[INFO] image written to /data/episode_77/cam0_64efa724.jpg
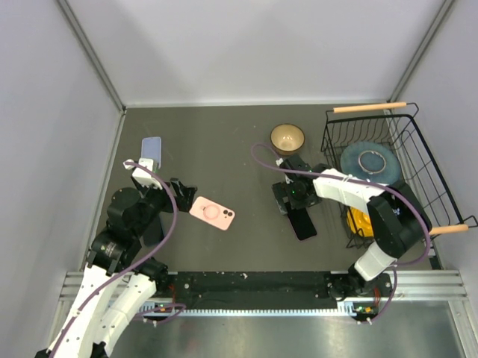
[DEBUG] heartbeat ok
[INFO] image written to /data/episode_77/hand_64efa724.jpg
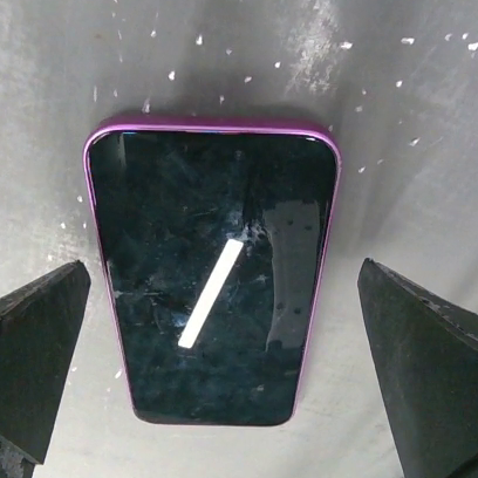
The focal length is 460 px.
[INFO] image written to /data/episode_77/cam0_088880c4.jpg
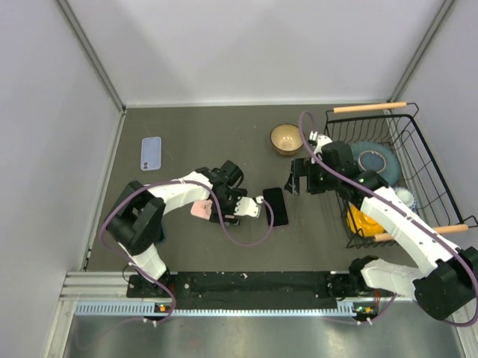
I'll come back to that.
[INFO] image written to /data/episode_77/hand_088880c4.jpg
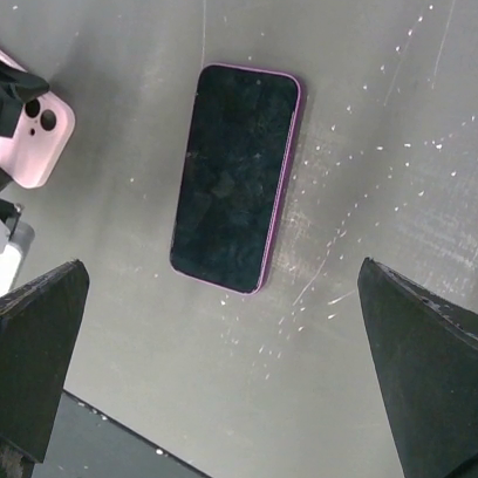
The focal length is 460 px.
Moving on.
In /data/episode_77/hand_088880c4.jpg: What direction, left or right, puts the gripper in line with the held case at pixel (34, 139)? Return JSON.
{"value": "left"}

